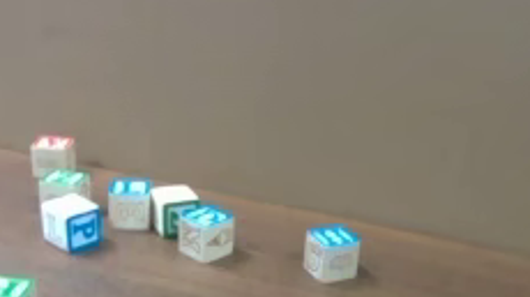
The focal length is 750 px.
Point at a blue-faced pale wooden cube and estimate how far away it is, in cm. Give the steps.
Pixel: (67, 215)
Edge pixels: (42, 227), (99, 220)
Apparent span = sqrt((99 - 42)**2 + (227 - 220)**2) = 57 px
Physical span ~ 4.1 cm
Depth = focal length * physical span / apparent span = 750 * 4.1 / 57 = 53.9 cm
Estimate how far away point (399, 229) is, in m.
0.650
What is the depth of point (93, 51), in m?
0.661
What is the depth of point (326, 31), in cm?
59.9
